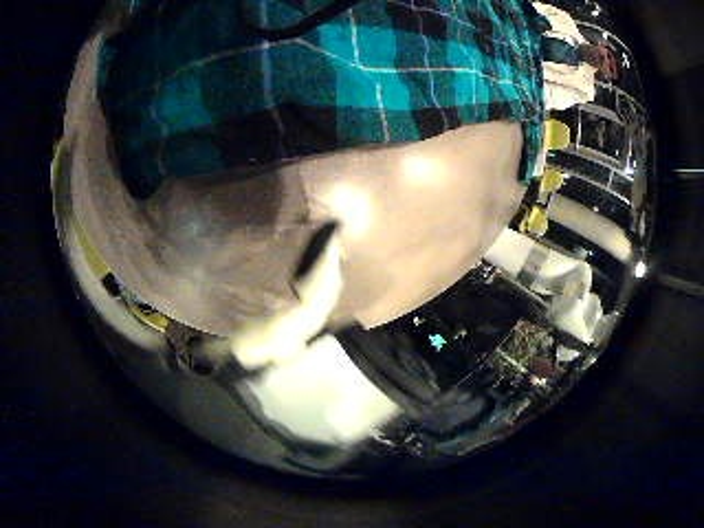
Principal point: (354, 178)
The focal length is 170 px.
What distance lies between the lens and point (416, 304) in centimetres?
15.9

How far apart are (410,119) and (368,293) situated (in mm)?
126

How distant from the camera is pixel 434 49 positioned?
0.074m

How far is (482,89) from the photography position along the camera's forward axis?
0.094m

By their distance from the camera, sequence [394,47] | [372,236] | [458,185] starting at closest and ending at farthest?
[394,47], [372,236], [458,185]

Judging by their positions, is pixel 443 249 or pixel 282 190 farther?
pixel 443 249

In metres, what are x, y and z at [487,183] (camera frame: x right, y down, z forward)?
(0.135, 0.006, 0.141)

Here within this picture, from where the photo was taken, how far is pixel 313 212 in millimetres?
77

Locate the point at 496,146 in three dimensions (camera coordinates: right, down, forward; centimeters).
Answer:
(14.1, -3.2, 13.2)

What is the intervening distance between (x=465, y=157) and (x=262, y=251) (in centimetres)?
14.7

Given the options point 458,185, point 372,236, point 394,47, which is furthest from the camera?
point 458,185

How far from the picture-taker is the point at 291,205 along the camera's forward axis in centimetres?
7.2

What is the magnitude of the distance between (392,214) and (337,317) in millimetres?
101

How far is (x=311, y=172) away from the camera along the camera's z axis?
7.2 cm

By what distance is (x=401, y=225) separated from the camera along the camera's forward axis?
0.103 metres

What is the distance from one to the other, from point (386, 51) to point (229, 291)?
0.154 metres

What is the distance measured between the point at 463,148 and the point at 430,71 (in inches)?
2.46

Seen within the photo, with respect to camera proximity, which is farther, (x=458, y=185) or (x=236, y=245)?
(x=458, y=185)

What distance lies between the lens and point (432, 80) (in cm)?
7.9

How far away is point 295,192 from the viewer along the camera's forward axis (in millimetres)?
72

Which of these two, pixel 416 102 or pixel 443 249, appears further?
pixel 443 249

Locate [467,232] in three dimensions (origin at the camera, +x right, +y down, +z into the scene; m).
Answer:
(0.119, 0.057, 0.150)

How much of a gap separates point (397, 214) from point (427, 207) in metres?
0.027
